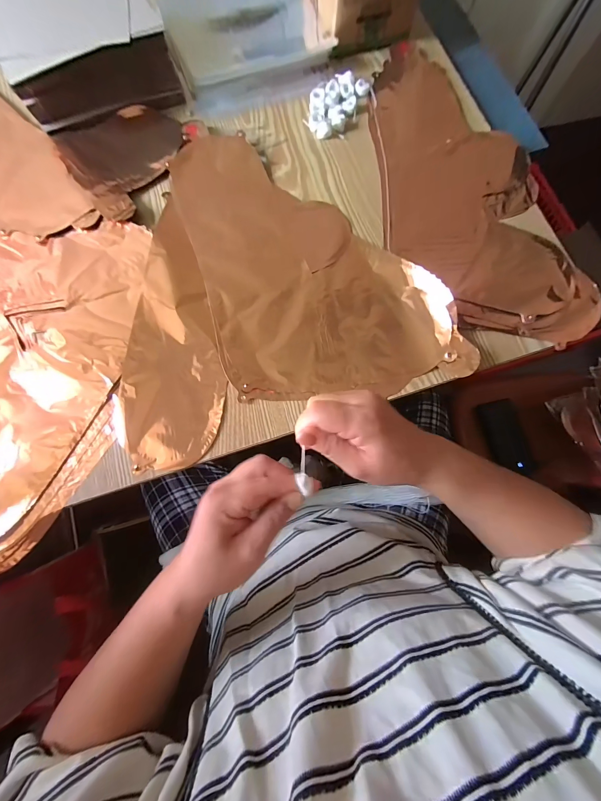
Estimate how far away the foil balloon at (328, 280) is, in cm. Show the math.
Opposite edges: (173, 158), (476, 367)
Real span ≈ 45.2 cm
Span in pixels = sqrt((476 - 173)^2 + (367 - 158)^2) = 368 px
Focal length ≈ 300 px
Depth = focal length * real span / span in pixels = 300 * 45.2 / 368 = 36.8 cm
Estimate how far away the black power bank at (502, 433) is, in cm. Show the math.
Opposite edges: (499, 400), (527, 476)
Real span ≈ 17.2 cm
Span in pixels = sqrt((527 - 499)^2 + (476 - 400)^2) = 81 px
Depth = focal length * real span / span in pixels = 300 * 17.2 / 81 = 63.7 cm
